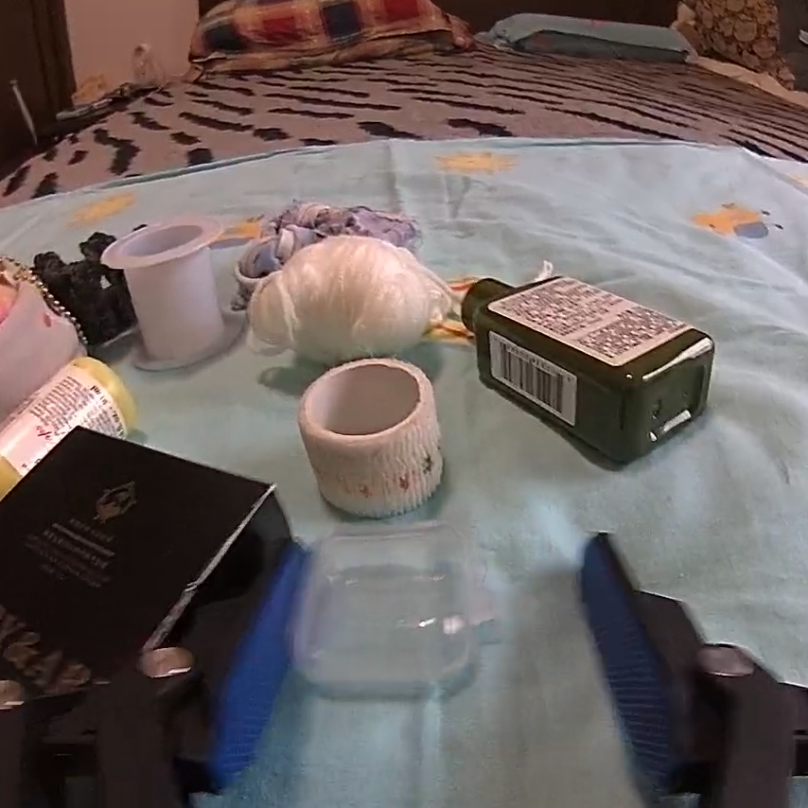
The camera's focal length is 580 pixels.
Input: If the aim is to nudge the white cup so it ends up nearer the tape roll, should the gripper contact the white cup on its left or right side from the camera's perspective?
Output: left
Input: With the gripper at the image centre, which of its sides is more likely to bump the green bottle @ [593, 363], left or right?
Output: right
Input: If a lamp at the camera lit two equally pale objects, which would get less light, the white cup or the tape roll?
Output: the white cup
Input: Pulled directly away from the camera, would the white cup lead the way ahead of the tape roll?
Output: yes
Input: Which way would a fan aimed from the white cup at the white yarn ball push the air, right or left as seen by the camera?
Output: right
Input: Would a gripper moving from the white yarn ball to the green bottle @ [593, 363] need to go rightward in the frame?
Output: yes
